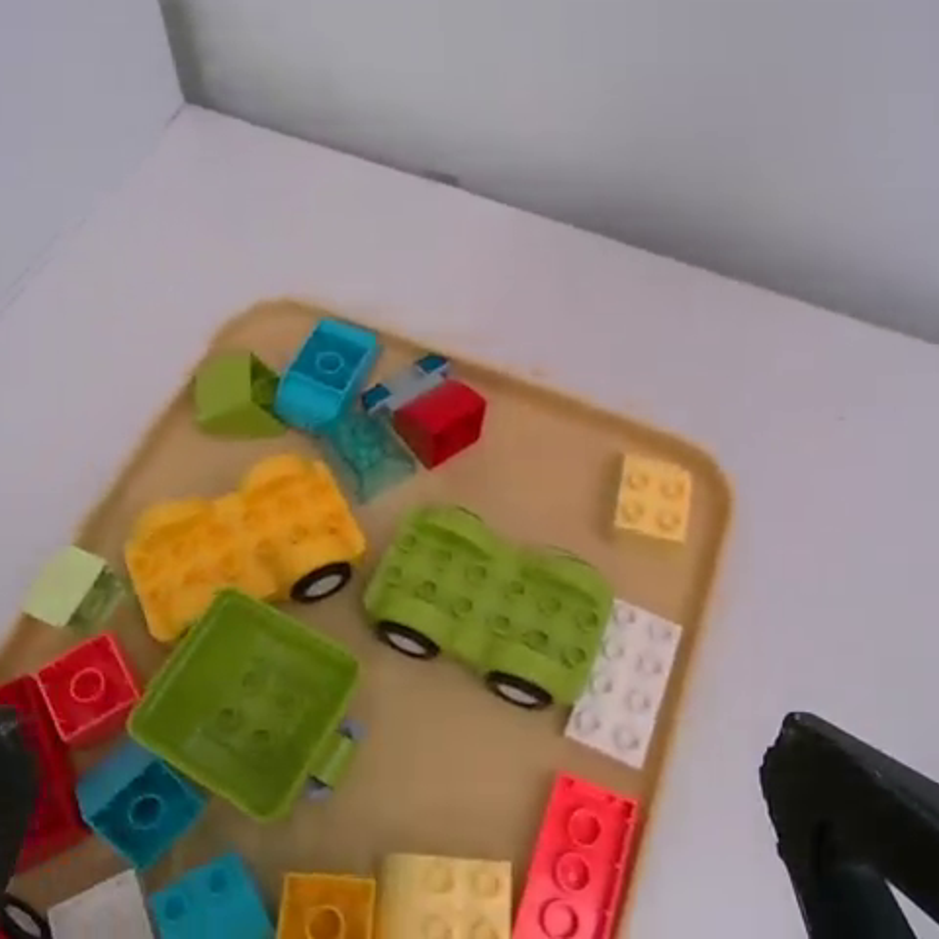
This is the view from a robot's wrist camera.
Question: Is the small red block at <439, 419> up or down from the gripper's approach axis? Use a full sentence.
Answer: To aim directly at the small red block at <439, 419>, the end effector must shift, in its own frame, down.

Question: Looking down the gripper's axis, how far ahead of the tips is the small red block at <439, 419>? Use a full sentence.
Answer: Along the gripper's pointing direction, the small red block at <439, 419> lies ahead of the fingertips by 26.0 centimetres.

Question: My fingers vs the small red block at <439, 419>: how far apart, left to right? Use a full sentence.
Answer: Compared with the fingertips, the small red block at <439, 419> sits off to the side by 2.1 centimetres right.

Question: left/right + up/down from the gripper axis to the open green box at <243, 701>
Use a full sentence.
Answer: The sideways and vertical offset from the gripper's axis to the open green box at <243, 701> is 5.9 centimetres left and 13.8 centimetres down.

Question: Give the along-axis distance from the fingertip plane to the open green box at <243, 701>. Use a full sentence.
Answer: Depth-wise, along the approach, the open green box at <243, 701> lies in front of the fingers by 16.0 centimetres.

